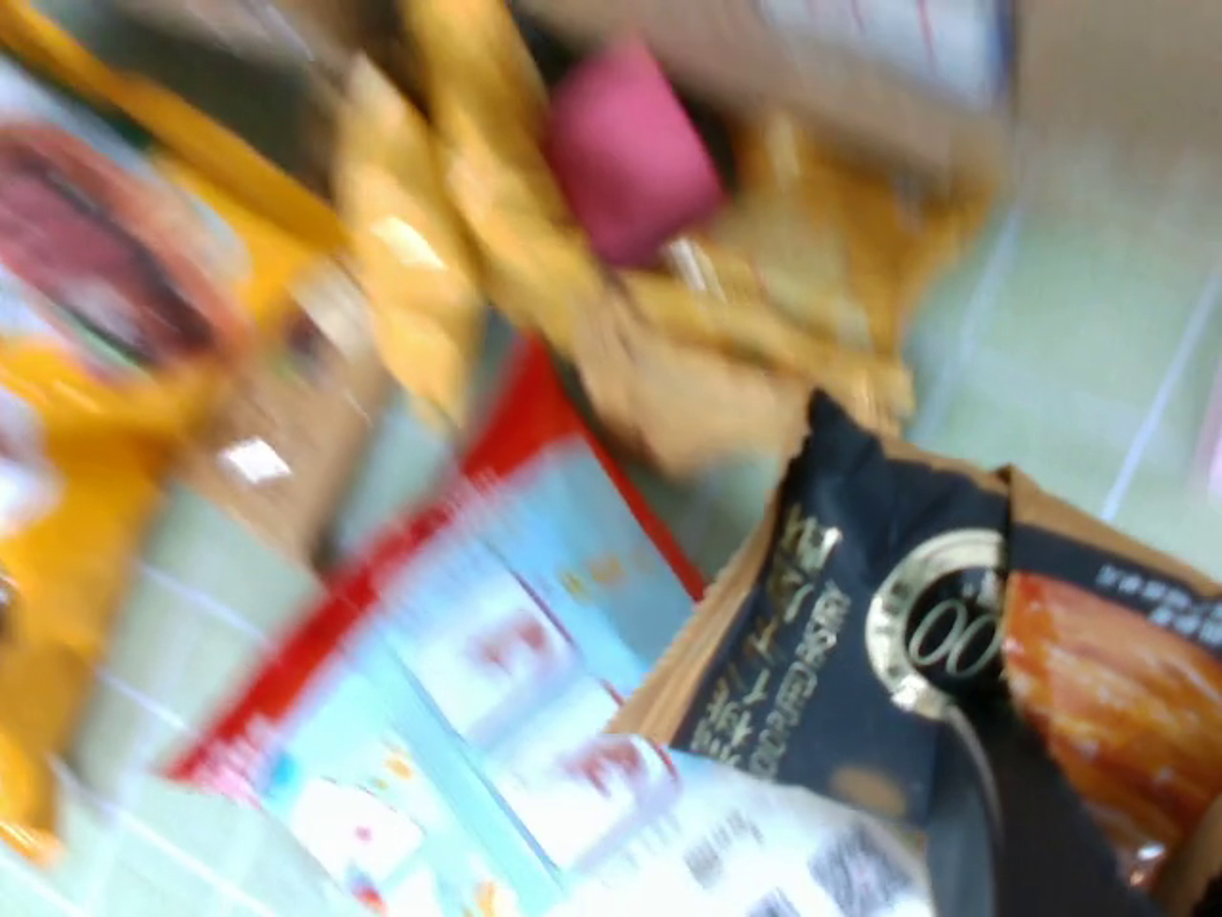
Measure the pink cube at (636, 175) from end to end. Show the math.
Physical size ≈ 5.2 cm
Edges: (577, 69), (670, 235)
Size in pixels = sqrt((670 - 577)^2 + (235 - 69)^2) = 190 px
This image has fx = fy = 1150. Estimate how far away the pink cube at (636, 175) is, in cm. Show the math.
Depth = focal length * physical size / size in pixels = 1150 * 5.2 / 190 = 31.5 cm
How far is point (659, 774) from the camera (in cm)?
27.4
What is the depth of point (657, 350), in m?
0.314
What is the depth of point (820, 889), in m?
0.263
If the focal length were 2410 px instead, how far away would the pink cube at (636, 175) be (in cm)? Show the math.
Depth = focal length * physical size / size in pixels = 2410 * 5.2 / 190 = 66.0 cm
